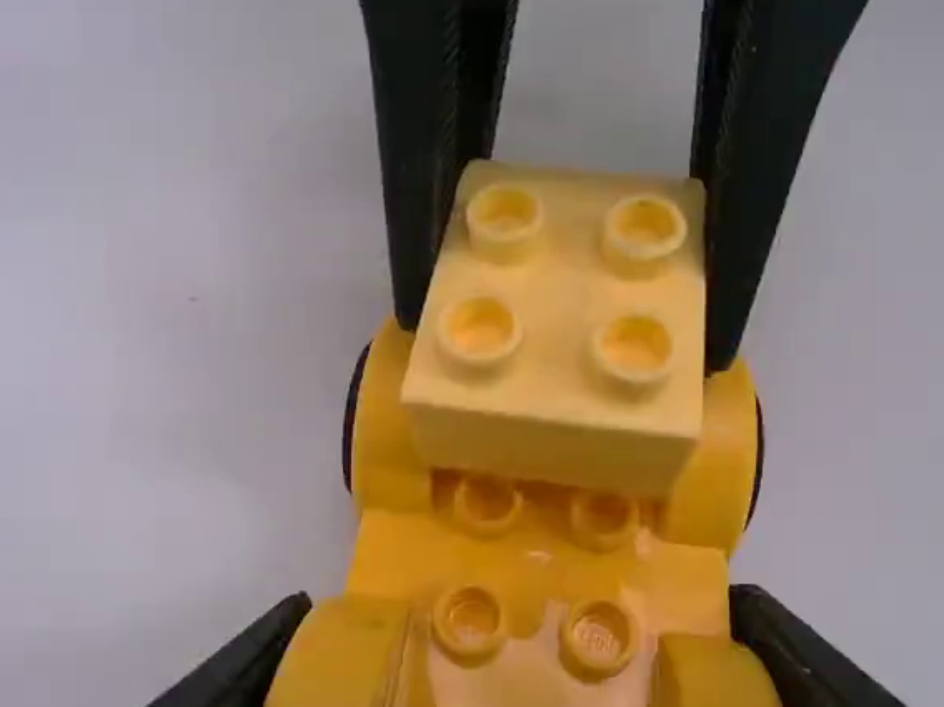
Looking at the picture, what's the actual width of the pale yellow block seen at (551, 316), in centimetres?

About 3.3 cm across.

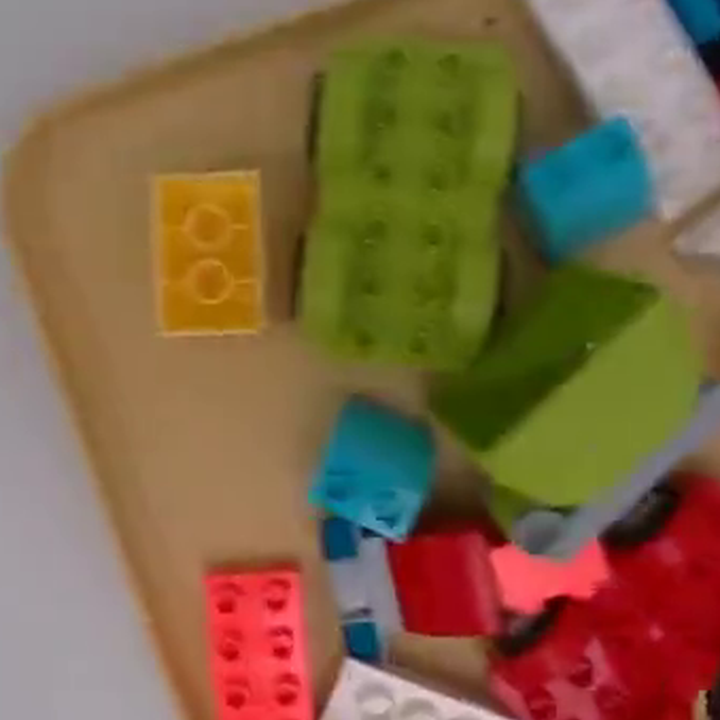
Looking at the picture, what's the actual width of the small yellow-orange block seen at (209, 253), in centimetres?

About 3.2 cm across.

